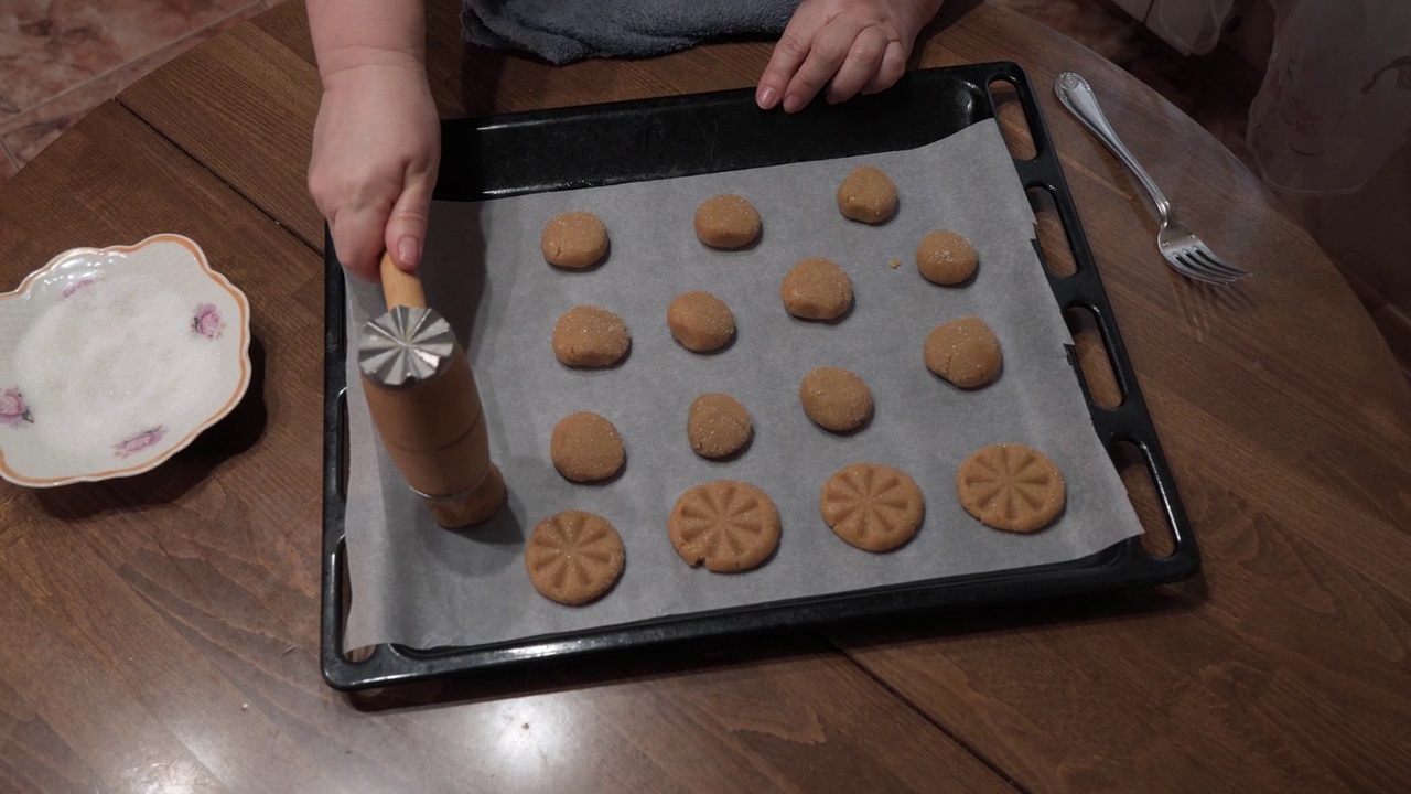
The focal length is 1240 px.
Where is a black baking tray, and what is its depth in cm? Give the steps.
Location: (751, 147)
Edge pixels: (327, 373), (1111, 310)
Span in the image = √((1111 − 327)² + (373 − 310)²) = 787 px
Actual span ≈ 47.6 cm
Depth = focal length × actual span ÷ span in the image = 1240 × 47.6 ÷ 787 = 75.0 cm
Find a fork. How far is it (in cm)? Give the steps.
Location: (1170, 231)
Edge pixels: (1059, 75), (1215, 281)
Span in the image = √((1215 − 1059)² + (281 − 75)²) = 258 px
Actual span ≈ 15.0 cm
Depth = focal length × actual span ÷ span in the image = 1240 × 15.0 ÷ 258 = 72.1 cm
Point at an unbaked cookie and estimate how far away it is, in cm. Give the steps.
Location: (724, 526)
Edge pixels: (668, 524), (777, 527)
Span in the image = √((777 − 668)² + (527 − 524)²) = 109 px
Actual span ≈ 5.6 cm
Depth = focal length × actual span ÷ span in the image = 1240 × 5.6 ÷ 109 = 63.7 cm
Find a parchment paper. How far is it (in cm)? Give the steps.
Location: (752, 371)
Edge pixels: (352, 478), (1063, 325)
Span in the image = √((1063 − 352)² + (478 − 325)²) = 727 px
Actual span ≈ 40.0 cm
Depth = focal length × actual span ÷ span in the image = 1240 × 40.0 ÷ 727 = 68.2 cm
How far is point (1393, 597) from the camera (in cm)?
61.6
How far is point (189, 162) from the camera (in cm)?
74.9
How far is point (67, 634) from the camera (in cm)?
60.5
